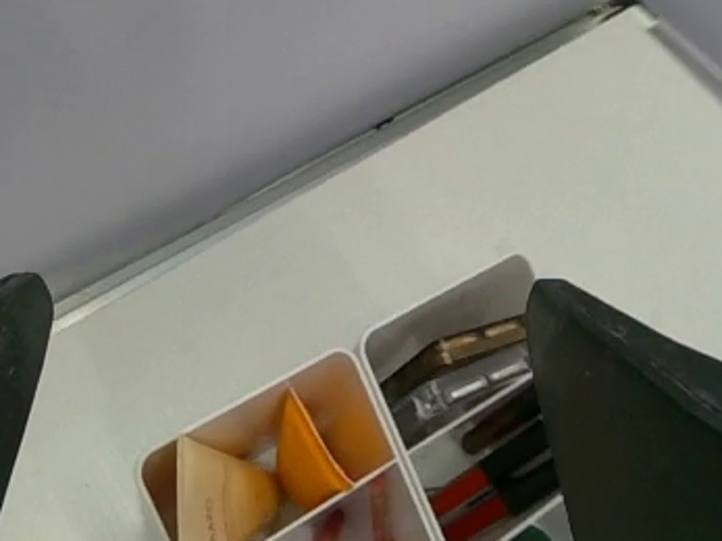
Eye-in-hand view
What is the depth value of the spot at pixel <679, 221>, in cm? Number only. 58.7
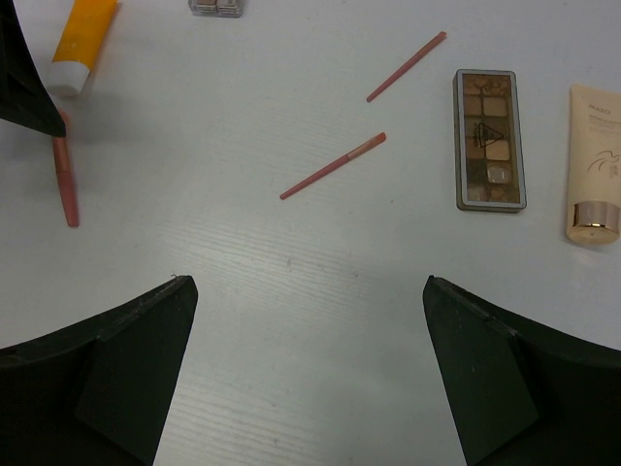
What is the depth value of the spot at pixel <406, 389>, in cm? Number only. 27.5
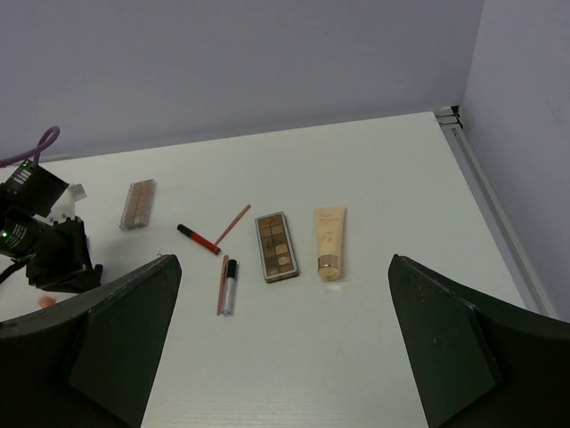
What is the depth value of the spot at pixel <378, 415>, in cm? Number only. 37.9
